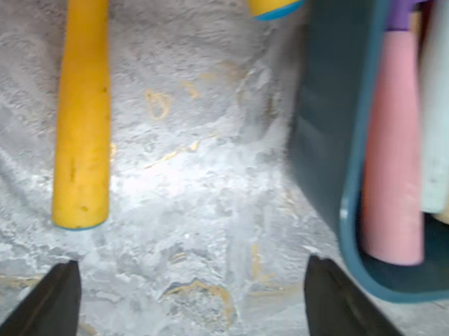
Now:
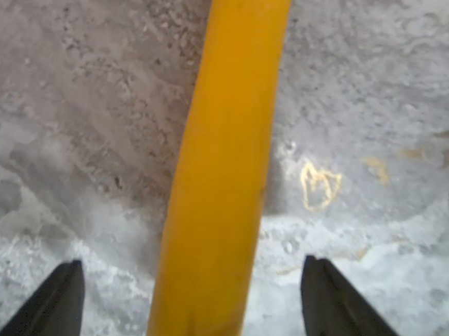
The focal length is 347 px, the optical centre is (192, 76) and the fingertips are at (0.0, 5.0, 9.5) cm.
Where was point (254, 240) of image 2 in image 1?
[107, 118]
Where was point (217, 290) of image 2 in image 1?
[85, 143]
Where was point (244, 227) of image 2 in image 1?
[96, 105]
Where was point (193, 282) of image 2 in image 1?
[71, 140]
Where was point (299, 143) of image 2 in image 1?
[139, 76]
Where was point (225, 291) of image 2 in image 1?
[90, 143]
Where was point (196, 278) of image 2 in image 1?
[72, 137]
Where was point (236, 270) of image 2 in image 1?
[94, 133]
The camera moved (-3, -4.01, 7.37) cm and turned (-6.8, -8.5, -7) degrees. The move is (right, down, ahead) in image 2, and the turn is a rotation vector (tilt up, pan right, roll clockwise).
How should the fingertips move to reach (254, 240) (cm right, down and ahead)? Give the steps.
Same point in image 1: (107, 118)
Lens distortion: small
Corrected for the turn = (107, 118) rotated by (6.8, 8.5, 7) degrees = (158, 69)
Disparity in y = 69 − 240 = -171 px
Pixels from centre = 69 − 76 = -7 px
Depth = (focal length × move down − pixels from centre × move ahead) ÷ disparity = (347 × (-4.01) − (-7) × 7.37) ÷ (-171) = (-1391.47 − (-51.59)) ÷ (-171) = -1339.88 ÷ (-171) = 7.8 cm
Right of the camera ≈ 1.4 cm
Down from the camera ≈ 3.5 cm
Offset = (right, down, depth) − fingertips = (1.4, 3.5, 7.8) − (0.0, 5.0, 9.5) = (1.4, -1.5, -1.7) cm
Between the fingers? no
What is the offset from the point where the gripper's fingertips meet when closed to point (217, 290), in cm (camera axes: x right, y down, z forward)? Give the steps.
Same point in image 1: (85, 143)
Lens distortion: small
Corrected for the turn = (85, 143) rotated by (6.8, 8.5, 7) degrees = (136, 90)
Disparity in y = 90 − 290 = -200 px
Pixels from centre = 90 − 76 = 14 px
Depth = (focal length × move down − pixels from centre × move ahead) ÷ disparity = (347 × (-4.01) − 14 × 7.37) ÷ (-200) = (-1391.47 − 103.18) ÷ (-200) = -1494.65 ÷ (-200) = 7.5 cm
Right of the camera ≈ 0.5 cm
Down from the camera ≈ 4.3 cm
Offset = (right, down, depth) − fingertips = (0.5, 4.3, 7.5) − (0.0, 5.0, 9.5) = (0.5, -0.7, -2.0) cm
Between the fingers? maybe
